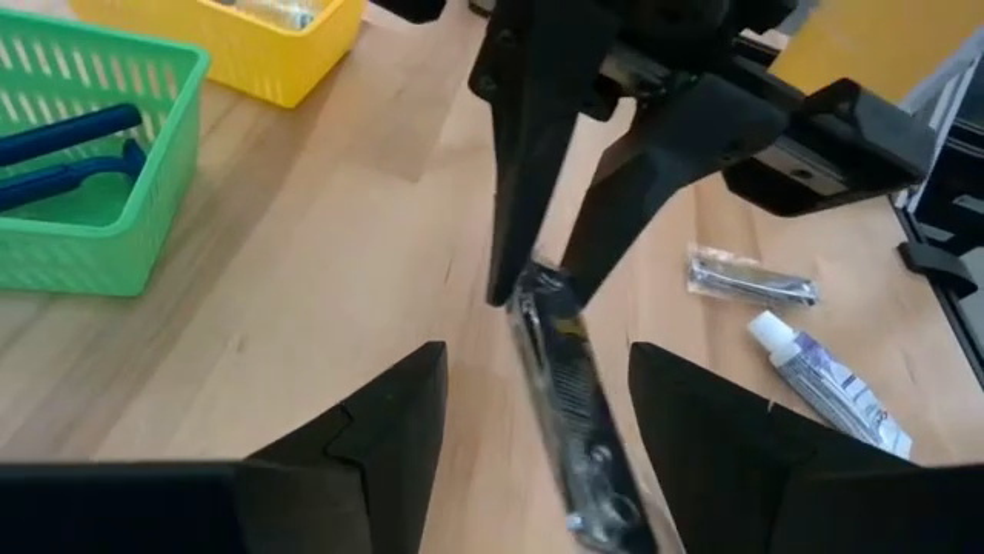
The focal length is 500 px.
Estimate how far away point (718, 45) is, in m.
0.139
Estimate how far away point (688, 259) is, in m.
0.313
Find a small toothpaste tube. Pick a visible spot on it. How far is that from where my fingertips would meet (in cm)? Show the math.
Where the fingertips would meet: pixel (542, 369), depth ≈ 11.0 cm
Small toothpaste tube: pixel (821, 379), depth ≈ 26.0 cm
Forward = object depth − fingertip depth = 26.0 − 11.0 = 15.0 cm
Right of the fingertips ≈ 16.1 cm
Down from the fingertips ≈ 3.2 cm
Total distance = √(forward² + right² + down²) = √(15.0² + 16.1² + 3.2²) = 22.2 cm
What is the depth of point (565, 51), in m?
0.124
